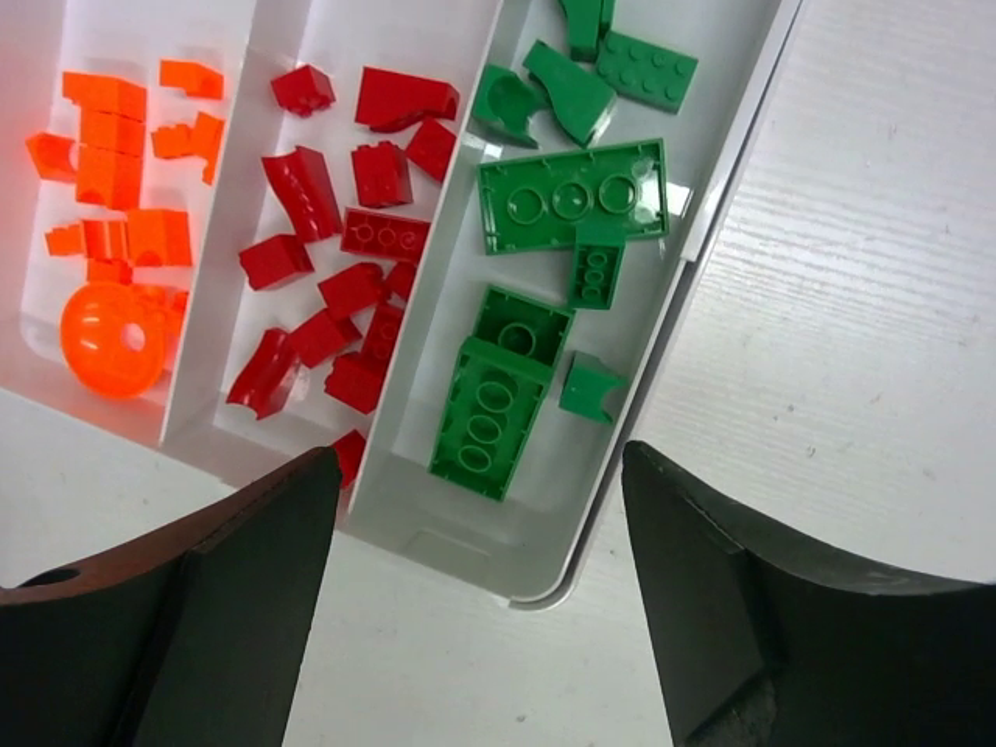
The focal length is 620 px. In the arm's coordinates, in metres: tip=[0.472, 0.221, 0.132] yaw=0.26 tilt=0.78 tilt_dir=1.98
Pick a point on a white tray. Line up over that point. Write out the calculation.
White tray: at (517, 548)
Spot straight below the gripper: (514, 413)
Offset right in the image ≈ -0.003 m
Offset up in the image ≈ -0.060 m
Image right, in the arm's axes = (cos(yaw), sin(yaw)) = (cos(0.26), sin(0.26)) = (0.966, 0.257)
Image up, in the arm's axes = (-sin(yaw), cos(yaw)) = (-0.257, 0.966)
Move = offset right × image right + offset up × image up = -0.003 × (0.966, 0.257) + (-0.060) × (-0.257, 0.966) = (0.013, -0.059) m
Target = tip + move = (0.472, 0.221) + (0.013, -0.059) = (0.485, 0.162) m
Length of the move = √(0.013² + (-0.059)²) = 0.060 m
Lined up to begin with (within 0.02 m)? 0.060 ≥ 0.02, so no
